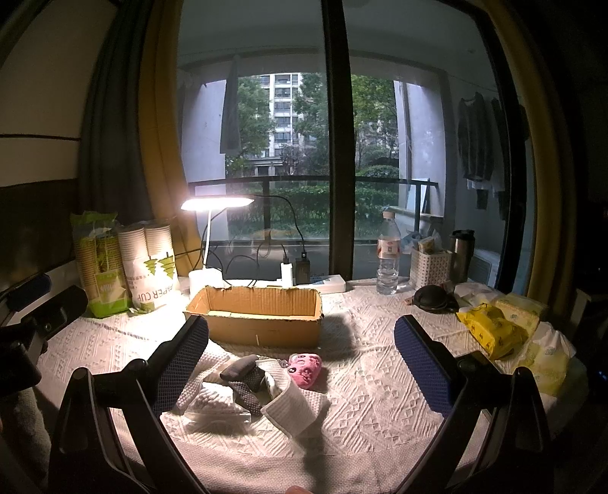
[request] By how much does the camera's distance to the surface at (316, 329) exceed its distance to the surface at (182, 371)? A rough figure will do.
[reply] 0.32 meters
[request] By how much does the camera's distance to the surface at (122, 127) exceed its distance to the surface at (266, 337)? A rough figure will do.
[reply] 0.10 meters
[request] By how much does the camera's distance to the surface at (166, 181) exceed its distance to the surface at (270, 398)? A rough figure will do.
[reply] 0.31 meters
